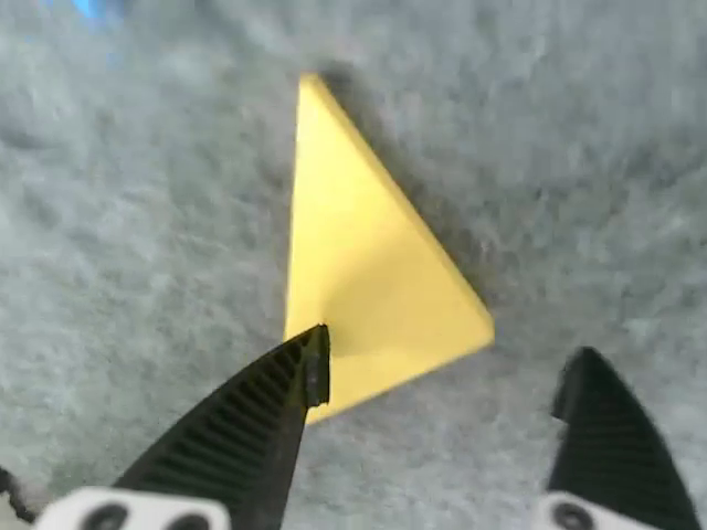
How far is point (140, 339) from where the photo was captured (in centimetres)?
14.1

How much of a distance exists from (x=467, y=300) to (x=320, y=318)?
3.6 cm

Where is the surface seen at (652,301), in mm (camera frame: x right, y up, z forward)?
(67, -8, 116)

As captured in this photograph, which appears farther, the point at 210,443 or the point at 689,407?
the point at 689,407

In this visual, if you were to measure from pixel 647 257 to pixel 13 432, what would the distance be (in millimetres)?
200

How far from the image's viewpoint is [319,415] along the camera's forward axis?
0.14 m

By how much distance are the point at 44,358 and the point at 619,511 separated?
15.4cm

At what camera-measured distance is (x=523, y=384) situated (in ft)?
0.44

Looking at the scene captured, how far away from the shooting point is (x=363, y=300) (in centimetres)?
11.7

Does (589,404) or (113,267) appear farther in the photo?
(113,267)

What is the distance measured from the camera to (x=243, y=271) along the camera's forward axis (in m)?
0.13

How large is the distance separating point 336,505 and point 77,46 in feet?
0.50

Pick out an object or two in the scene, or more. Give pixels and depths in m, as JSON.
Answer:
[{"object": "yellow triangle", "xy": [371, 276], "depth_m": 0.113}]

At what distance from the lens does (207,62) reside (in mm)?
102

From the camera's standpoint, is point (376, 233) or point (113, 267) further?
point (113, 267)

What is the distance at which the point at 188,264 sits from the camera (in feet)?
0.42

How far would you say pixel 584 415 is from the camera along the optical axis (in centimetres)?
9.4

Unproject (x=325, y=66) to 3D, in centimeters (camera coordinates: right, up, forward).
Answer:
(-0.8, 3.9, 9.9)
